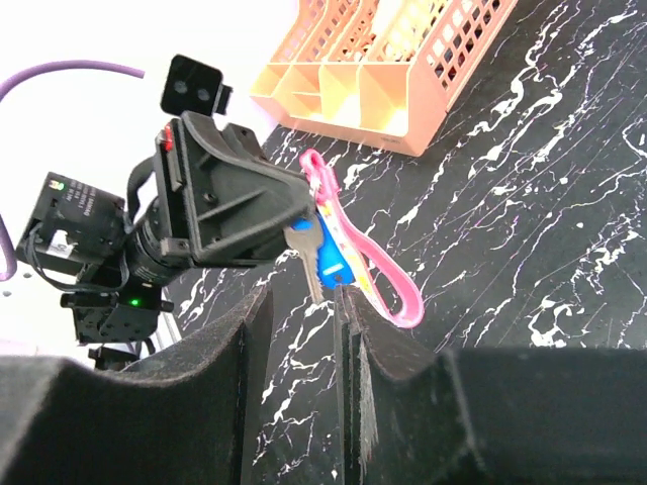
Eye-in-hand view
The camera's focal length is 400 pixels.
**Please estimate how far the blue key seen at 334,270 lies ahead of the gripper tips along its pointing axis. I need it in m.**
The blue key seen at 334,270: 0.044 m.

**How far must the arm move sideways so the gripper is aligned with the blue key seen at 334,270? I need it in m.**
Probably 0.014 m to the right.

